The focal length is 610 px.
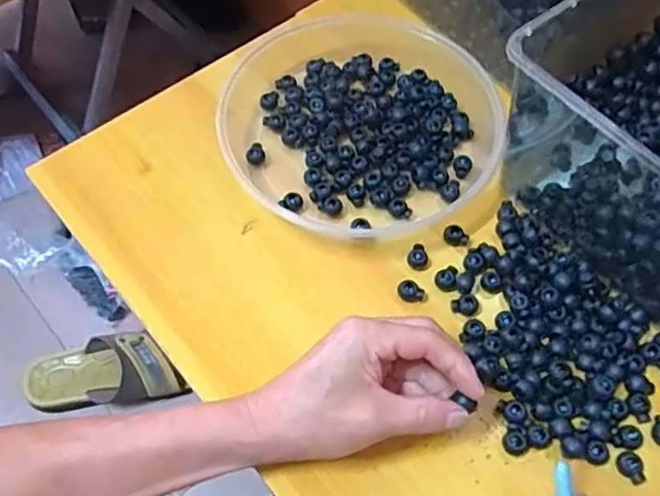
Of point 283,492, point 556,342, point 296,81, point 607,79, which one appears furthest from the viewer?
point 296,81

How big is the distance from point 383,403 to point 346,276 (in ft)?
0.437

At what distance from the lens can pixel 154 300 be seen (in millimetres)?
465

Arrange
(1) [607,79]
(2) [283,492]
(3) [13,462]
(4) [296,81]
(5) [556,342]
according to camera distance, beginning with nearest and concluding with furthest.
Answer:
(3) [13,462] → (2) [283,492] → (5) [556,342] → (1) [607,79] → (4) [296,81]

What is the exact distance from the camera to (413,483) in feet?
1.291

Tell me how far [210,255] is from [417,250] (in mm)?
161

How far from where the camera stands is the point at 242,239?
48.3cm

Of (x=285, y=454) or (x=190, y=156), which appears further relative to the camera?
(x=190, y=156)

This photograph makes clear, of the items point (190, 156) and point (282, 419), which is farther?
point (190, 156)

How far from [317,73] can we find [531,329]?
0.962 ft

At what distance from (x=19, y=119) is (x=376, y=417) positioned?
1183 mm

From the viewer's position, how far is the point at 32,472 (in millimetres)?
338

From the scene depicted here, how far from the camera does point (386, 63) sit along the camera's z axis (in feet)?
1.852

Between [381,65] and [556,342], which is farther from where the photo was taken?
[381,65]

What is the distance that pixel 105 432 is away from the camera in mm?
353

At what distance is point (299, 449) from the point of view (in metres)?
0.357

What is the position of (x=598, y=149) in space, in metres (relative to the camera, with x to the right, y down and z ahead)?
(0.206, -0.076, 0.471)

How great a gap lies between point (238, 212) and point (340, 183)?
0.282 ft

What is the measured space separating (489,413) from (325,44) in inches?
14.00

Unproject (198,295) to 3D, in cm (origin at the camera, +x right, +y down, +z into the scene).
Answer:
(-9.9, 3.6, 46.3)

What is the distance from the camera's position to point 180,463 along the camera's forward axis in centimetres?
35.4

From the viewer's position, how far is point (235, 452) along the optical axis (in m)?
0.356

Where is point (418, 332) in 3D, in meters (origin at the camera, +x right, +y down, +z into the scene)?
(0.052, 0.050, 0.364)
